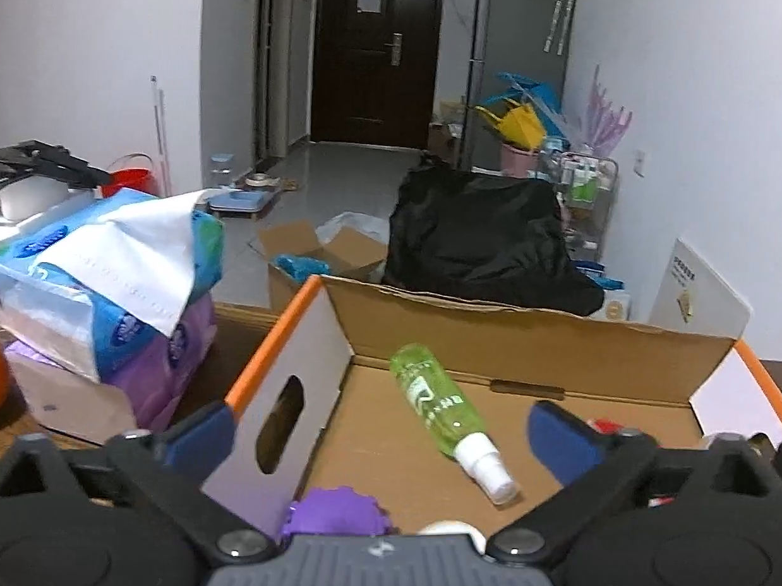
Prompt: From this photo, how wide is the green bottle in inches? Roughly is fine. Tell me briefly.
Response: The breadth of the green bottle is about 1 in.

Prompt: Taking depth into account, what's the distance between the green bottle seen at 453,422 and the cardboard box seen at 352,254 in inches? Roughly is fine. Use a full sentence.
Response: The segment joining the green bottle seen at 453,422 and the cardboard box seen at 352,254 has a length of 57 in.

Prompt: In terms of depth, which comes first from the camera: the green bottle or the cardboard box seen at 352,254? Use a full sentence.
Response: Between the cardboard box seen at 352,254 and the green bottle, the nearer to the camera turns out to be the green bottle.

